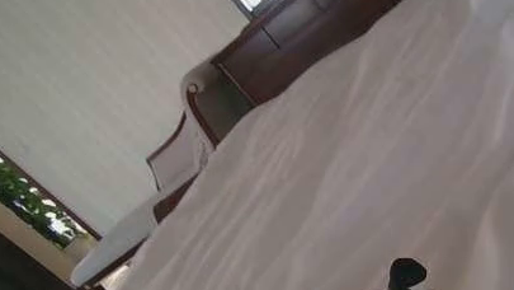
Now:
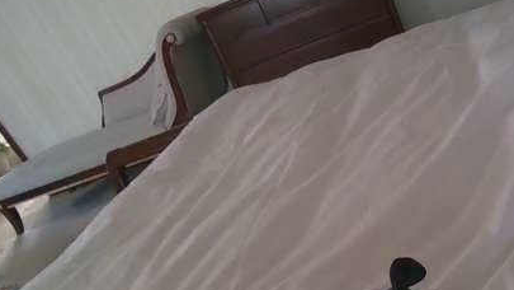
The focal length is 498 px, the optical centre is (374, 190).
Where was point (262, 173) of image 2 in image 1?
[272, 171]
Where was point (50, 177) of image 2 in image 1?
[122, 248]
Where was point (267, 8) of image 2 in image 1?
[274, 33]
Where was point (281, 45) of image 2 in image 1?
[297, 65]
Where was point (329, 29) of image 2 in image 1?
[338, 36]
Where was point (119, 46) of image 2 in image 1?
[154, 111]
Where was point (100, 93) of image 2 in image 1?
[148, 159]
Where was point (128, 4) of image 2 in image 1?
[152, 70]
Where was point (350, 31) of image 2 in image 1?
[359, 31]
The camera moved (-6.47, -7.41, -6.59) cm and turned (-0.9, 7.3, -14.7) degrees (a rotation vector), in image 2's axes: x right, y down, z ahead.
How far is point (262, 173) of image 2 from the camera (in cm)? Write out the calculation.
In image 1: (272, 171)
Lens distortion: small
Without the rotation = (272, 171) rotated by (0.9, -7.3, 14.7) degrees = (214, 128)
Parallax in x = 214 − 262 = -48 px
Pixels from centre = 214 − 374 = -160 px
Depth = (focal length × move right − pixels from centre × move ahead) ÷ parallax = (498 × (-6.47) − (-160) × (-6.59)) ÷ (-48) = (-3222.06 − 1054.4) ÷ (-48) = -4276.46 ÷ (-48) = 89.1 cm
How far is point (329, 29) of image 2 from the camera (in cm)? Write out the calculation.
In image 1: (338, 36)
Lens distortion: small
Without the rotation = (338, 36) rotated by (0.9, -7.3, 14.7) degrees = (316, 13)
Parallax in y = 13 − 29 = -16 px
Pixels from centre = 13 − 190 = -177 px
Depth = (focal length × move down − pixels from centre × move ahead) ÷ parallax = (498 × (-7.41) − (-177) × (-6.59)) ÷ (-16) = (-3690.18 − 1166.43) ÷ (-16) = -4856.61 ÷ (-16) = 303.5 cm
